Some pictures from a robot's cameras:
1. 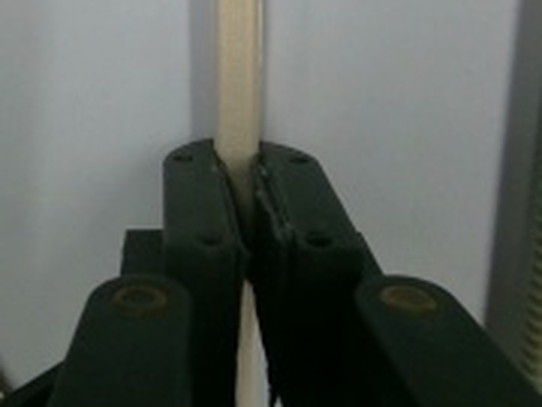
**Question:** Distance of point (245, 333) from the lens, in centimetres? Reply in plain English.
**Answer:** The photo places point (245, 333) at a depth of 9.6 cm.

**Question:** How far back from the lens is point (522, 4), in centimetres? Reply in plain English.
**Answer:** Point (522, 4) lies at roughly 9.1 cm from the camera.

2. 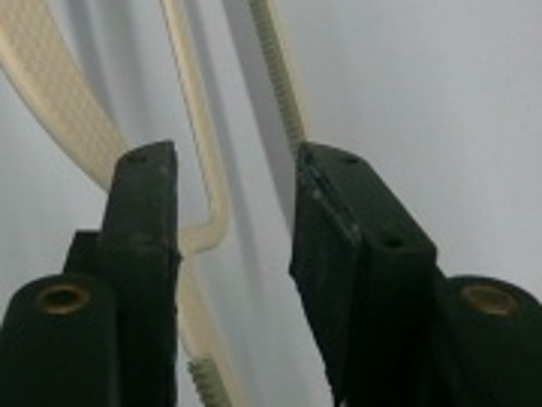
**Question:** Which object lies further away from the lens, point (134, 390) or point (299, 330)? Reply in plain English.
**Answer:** Between point (134, 390) and point (299, 330), the one lying at greater depth is point (299, 330).

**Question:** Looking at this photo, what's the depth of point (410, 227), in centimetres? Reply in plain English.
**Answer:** Point (410, 227) has a depth from the camera of 8.6 cm.

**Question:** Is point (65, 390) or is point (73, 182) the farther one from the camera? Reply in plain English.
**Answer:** Between point (65, 390) and point (73, 182), the object deeper in the scene is point (73, 182).

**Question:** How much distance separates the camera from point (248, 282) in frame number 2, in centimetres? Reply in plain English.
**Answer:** Point (248, 282) in frame number 2 has a depth from the camera of 21.7 cm.

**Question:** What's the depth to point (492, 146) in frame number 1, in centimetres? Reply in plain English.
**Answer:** Looking through the camera, point (492, 146) in frame number 1 is about 10.1 cm away.

